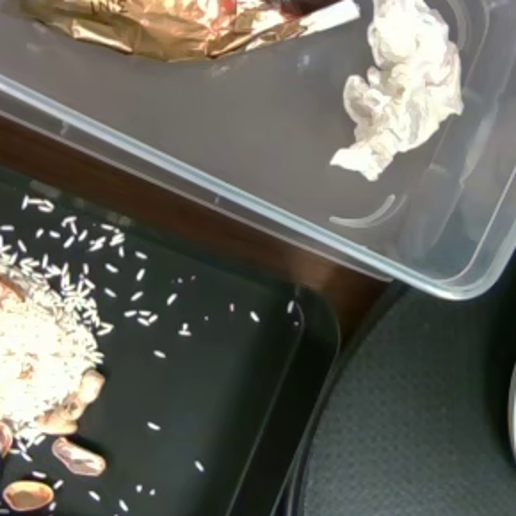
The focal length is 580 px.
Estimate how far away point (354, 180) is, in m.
0.318
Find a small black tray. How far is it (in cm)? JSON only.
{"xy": [225, 394], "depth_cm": 31.1}
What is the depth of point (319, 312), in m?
0.315
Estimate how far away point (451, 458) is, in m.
0.333
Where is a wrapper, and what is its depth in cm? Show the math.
Pixel: (173, 20)
Edge pixels: (27, 14), (336, 25)
Size in the image = sqrt((336 - 27)^2 + (25 - 14)^2) = 309 px
True size ≈ 15.1 cm
Distance from the camera = focal length * true size / size in the image = 580 * 15.1 / 309 = 28.3 cm
